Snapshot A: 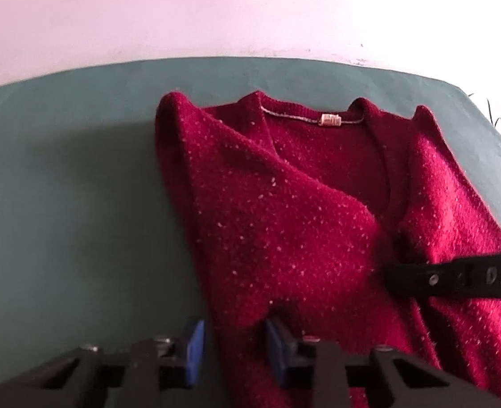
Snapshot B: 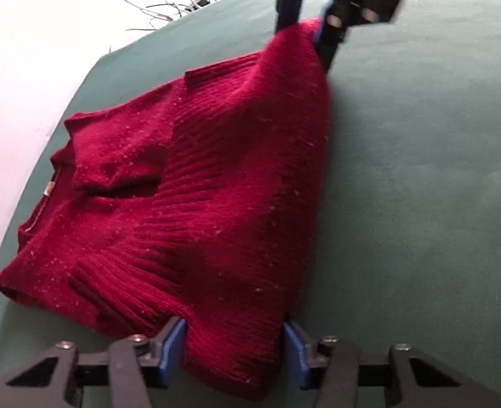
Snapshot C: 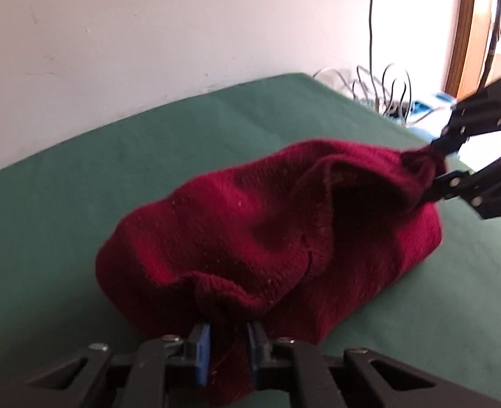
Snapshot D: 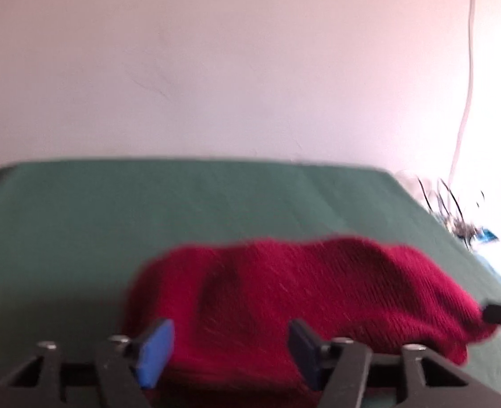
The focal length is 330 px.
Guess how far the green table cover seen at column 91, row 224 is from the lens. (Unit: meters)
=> 0.377
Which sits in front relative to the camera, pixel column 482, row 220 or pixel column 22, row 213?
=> pixel column 22, row 213
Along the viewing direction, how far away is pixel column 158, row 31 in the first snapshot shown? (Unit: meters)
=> 0.377
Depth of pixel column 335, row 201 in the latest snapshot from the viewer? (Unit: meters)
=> 0.550
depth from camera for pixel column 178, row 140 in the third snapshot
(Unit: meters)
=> 0.444
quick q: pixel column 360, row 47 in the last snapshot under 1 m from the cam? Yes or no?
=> Yes
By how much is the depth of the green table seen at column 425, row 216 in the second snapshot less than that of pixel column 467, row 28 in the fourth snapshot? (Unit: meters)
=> 0.464
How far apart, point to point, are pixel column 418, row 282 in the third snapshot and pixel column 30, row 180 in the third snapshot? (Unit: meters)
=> 0.467
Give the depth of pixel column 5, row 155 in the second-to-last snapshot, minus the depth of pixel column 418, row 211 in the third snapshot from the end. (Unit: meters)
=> 0.287
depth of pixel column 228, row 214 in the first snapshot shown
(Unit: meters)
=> 0.182
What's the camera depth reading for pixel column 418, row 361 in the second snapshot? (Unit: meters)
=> 0.082
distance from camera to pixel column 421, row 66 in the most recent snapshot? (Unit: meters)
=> 0.651
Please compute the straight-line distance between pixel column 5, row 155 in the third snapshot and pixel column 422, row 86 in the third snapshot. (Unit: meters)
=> 1.166
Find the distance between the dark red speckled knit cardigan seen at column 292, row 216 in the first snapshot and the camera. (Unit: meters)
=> 0.182
